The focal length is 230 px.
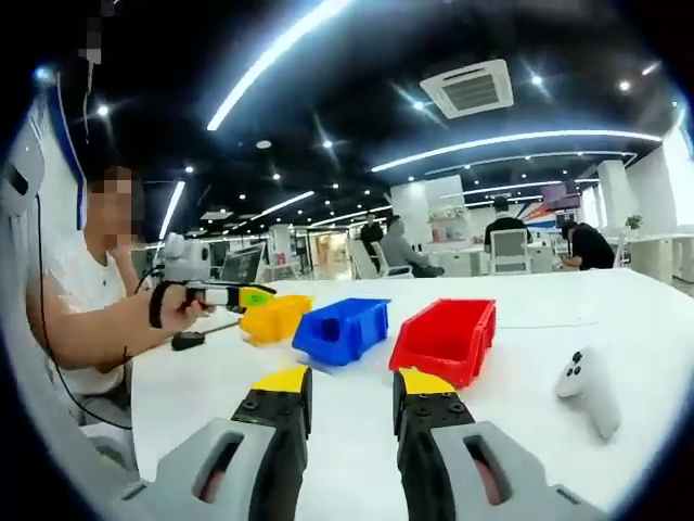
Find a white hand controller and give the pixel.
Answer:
(586, 382)

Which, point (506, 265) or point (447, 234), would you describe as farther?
point (447, 234)

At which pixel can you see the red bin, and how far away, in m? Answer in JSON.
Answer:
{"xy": [447, 339], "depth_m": 0.362}

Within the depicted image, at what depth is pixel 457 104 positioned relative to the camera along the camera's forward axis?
193.2cm

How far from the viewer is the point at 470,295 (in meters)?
0.651

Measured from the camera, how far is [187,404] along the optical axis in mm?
216

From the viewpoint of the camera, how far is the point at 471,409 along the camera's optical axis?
190 mm

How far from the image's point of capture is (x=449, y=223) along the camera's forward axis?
12.416ft

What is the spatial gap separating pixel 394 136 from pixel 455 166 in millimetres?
2078

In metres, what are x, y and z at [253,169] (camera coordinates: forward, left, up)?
(3.675, 1.817, 1.691)

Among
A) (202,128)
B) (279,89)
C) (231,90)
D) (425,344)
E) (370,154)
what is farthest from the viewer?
(370,154)

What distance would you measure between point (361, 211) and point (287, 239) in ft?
6.204

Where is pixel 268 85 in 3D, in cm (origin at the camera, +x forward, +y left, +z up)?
(176.6, 89.1, 187.6)

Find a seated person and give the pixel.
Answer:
[87, 315]

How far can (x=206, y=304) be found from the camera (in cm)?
27.2

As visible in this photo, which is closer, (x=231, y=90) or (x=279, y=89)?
(x=231, y=90)

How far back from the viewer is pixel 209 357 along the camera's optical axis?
38.5 centimetres

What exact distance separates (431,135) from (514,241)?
7.063 ft

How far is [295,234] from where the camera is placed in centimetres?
532.4

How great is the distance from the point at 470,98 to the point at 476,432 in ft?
9.133
